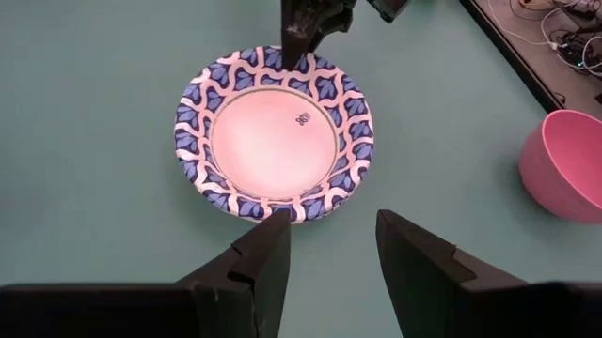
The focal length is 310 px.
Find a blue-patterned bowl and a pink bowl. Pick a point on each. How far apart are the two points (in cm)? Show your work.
Blue-patterned bowl: pixel (293, 117), depth ≈ 33.2 cm
Pink bowl: pixel (561, 154), depth ≈ 42.1 cm
Offset across the image ≈ 36.9 cm
Depth offset = 42.1 - 33.2 = 8.9 cm
Straight-line distance = sqrt(offset across the image^2 + depth offset^2) = sqrt(36.9^2 + 8.9^2) = 38.0 cm
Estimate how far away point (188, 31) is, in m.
0.41
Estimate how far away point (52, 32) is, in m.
0.36
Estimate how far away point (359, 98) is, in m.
0.31
